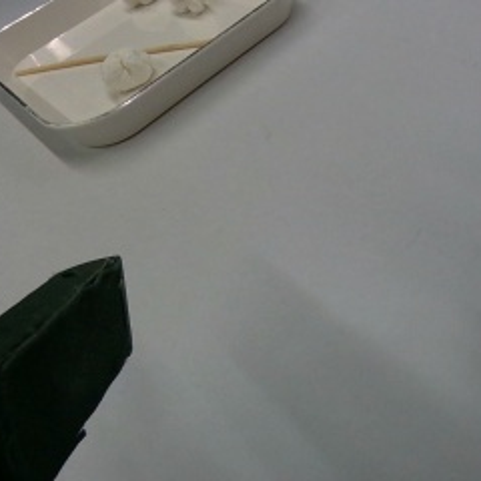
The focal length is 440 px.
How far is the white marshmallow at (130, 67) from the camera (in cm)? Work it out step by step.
True size ≈ 2.3 cm
Endpoints: (103, 77), (148, 62)
Size in pixels = √((148 - 103)² + (77 - 62)²) = 47 px
Depth = focal length · true size / size in pixels = 440 · 2.3 / 47 = 21.5 cm
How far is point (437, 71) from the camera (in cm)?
17.9
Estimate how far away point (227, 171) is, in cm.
17.1
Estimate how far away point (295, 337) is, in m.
0.123
